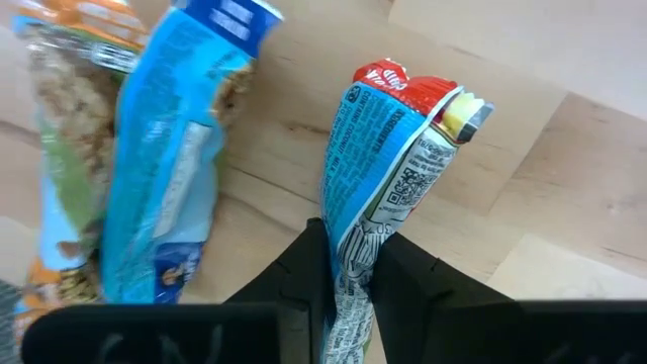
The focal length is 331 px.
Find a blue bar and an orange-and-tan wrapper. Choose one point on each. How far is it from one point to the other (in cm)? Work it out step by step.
Blue bar: pixel (183, 152), depth ≈ 9.2 cm
Orange-and-tan wrapper: pixel (66, 172), depth ≈ 10.1 cm
Offset in the image plane ≈ 4.1 cm
Depth offset = 10.1 - 9.2 = 0.9 cm
Total distance = √(offset in the image plane² + depth offset²) = √(4.1² + 0.9²) = 4.2 cm
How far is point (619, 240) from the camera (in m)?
0.10
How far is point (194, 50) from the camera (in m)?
0.09
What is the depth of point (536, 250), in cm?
11.0
